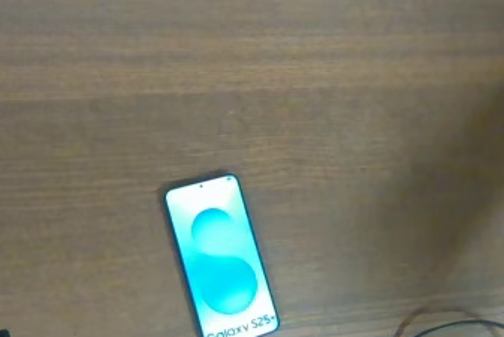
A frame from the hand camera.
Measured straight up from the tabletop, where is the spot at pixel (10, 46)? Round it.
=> Its height is 0 cm.
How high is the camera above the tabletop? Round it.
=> It's 47 cm up.
